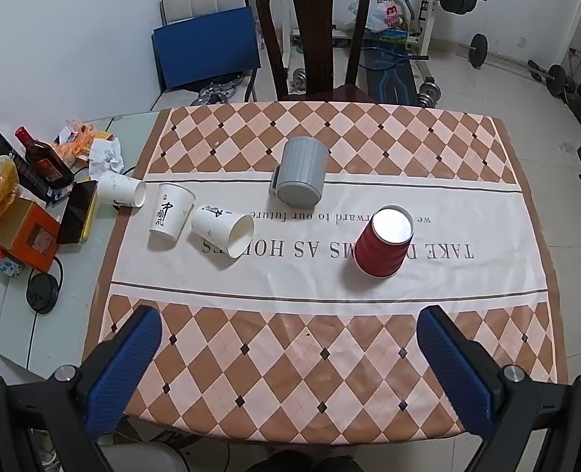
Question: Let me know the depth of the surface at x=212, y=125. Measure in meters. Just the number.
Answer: 0.65

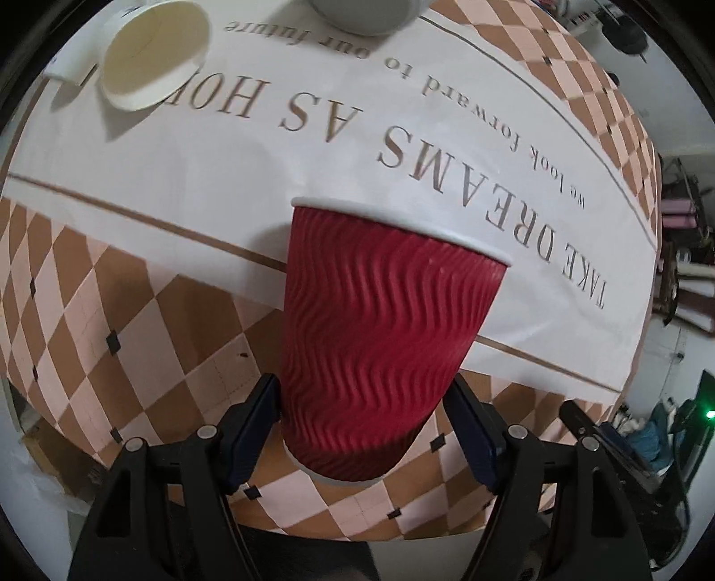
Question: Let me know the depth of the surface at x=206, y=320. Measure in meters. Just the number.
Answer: 0.13

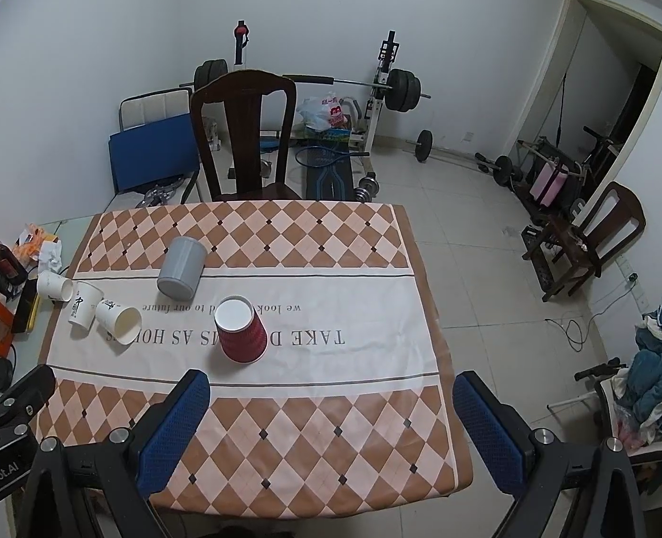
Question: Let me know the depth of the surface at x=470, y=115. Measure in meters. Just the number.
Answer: 2.14

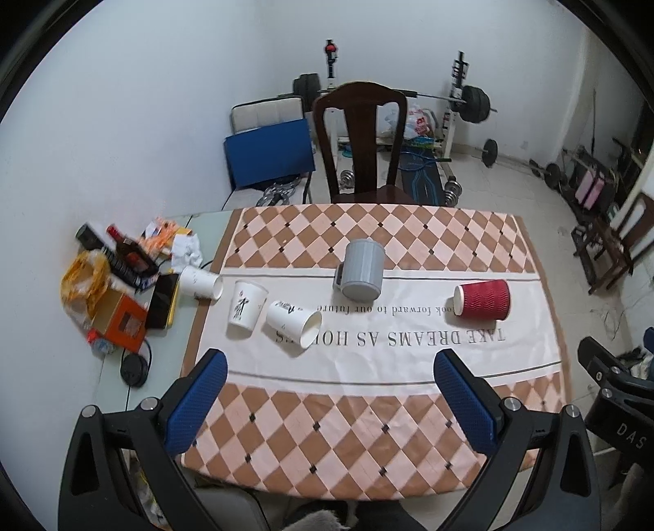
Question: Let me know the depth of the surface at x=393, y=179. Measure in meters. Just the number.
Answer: 1.15

